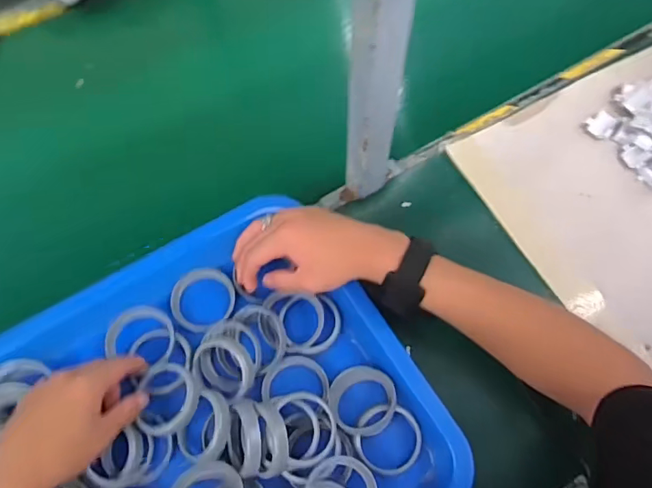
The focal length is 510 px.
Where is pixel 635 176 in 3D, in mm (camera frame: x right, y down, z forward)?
(336, -74, 549)

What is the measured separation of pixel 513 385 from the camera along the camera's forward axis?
0.47 meters

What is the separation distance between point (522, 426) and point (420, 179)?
0.26m

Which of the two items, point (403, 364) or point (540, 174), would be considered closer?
point (403, 364)

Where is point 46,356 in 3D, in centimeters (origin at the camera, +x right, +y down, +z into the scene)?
(-24.8, 10.1, 46.2)

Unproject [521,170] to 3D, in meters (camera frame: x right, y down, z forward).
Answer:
(0.215, -0.081, 0.560)

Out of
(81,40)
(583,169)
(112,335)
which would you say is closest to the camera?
(112,335)

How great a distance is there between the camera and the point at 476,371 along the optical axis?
0.48 meters

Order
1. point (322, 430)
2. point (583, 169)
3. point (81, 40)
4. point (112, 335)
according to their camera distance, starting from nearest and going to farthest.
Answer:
point (322, 430), point (112, 335), point (583, 169), point (81, 40)

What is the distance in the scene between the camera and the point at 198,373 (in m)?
0.47

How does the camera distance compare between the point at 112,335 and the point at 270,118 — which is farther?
the point at 270,118

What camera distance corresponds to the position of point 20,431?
370 mm

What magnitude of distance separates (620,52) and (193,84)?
52.7 centimetres

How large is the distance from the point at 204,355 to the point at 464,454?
0.24 m

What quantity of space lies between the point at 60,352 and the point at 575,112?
585 millimetres

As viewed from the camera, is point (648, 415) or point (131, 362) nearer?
point (648, 415)

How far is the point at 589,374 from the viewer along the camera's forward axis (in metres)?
0.38

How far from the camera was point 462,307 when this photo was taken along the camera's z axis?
16.53 inches

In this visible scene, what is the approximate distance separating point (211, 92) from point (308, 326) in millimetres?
356

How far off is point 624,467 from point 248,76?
0.60 meters

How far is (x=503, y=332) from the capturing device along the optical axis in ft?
1.35

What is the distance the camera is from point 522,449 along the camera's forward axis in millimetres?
451

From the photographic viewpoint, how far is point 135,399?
1.393ft
